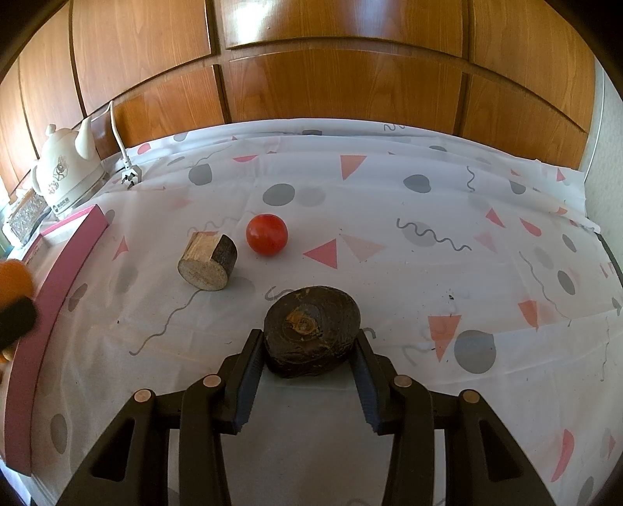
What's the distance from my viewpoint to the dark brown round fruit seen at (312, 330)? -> 10.4 cm
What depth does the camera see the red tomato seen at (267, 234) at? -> 15.7 cm
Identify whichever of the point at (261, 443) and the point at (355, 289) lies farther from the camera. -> The point at (355, 289)
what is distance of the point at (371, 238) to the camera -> 17.5 cm
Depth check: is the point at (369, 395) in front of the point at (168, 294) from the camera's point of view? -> Yes
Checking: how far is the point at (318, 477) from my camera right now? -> 7.7 cm
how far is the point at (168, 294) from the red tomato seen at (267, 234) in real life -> 8.1 cm
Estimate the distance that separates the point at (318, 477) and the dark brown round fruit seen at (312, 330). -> 7.0 cm
